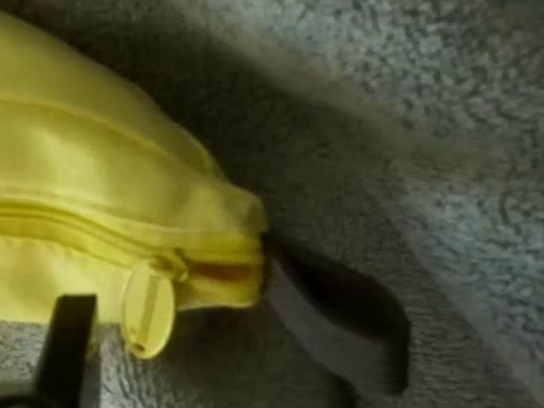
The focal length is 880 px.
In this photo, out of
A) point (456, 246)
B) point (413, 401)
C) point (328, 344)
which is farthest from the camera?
point (413, 401)

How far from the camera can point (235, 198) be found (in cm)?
17.8

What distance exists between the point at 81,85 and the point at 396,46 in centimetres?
6.8

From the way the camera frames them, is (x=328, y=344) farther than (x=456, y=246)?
No

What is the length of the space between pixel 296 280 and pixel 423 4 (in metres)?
0.054

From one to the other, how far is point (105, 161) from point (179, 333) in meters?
0.054

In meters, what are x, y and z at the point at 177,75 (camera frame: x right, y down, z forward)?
(-0.023, -0.031, 0.213)

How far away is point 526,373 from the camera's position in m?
0.193

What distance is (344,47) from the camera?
6.62 inches

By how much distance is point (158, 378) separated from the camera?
208 millimetres

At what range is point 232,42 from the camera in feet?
0.636

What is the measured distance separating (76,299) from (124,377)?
0.219 feet

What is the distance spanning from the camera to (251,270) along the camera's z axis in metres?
0.175

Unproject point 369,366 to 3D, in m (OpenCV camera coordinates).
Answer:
(0.016, 0.028, 0.156)

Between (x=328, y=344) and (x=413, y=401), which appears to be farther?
(x=413, y=401)

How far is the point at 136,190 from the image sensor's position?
6.92 inches

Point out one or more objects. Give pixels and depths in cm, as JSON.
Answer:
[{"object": "rumpled grey blanket", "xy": [484, 75], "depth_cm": 16.2}]

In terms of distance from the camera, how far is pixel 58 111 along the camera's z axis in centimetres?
18.0
